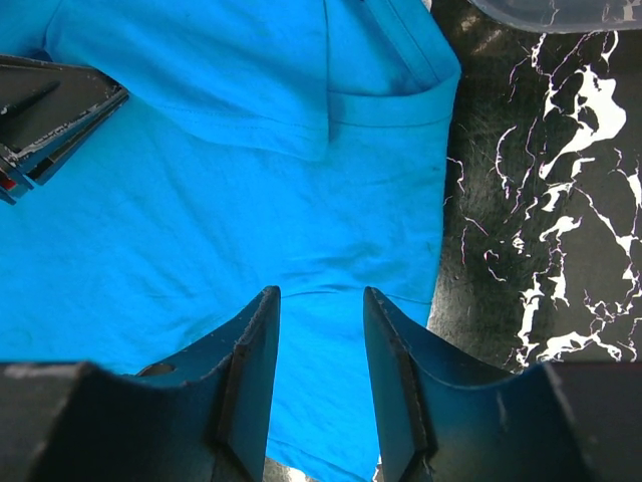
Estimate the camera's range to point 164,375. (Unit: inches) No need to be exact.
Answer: 3 in
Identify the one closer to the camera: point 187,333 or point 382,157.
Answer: point 382,157
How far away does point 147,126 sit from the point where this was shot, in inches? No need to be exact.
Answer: 10 in
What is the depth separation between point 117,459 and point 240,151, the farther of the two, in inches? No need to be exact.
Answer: 8 in
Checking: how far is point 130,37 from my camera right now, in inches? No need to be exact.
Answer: 9 in
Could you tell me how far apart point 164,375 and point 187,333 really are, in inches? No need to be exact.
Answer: 10 in
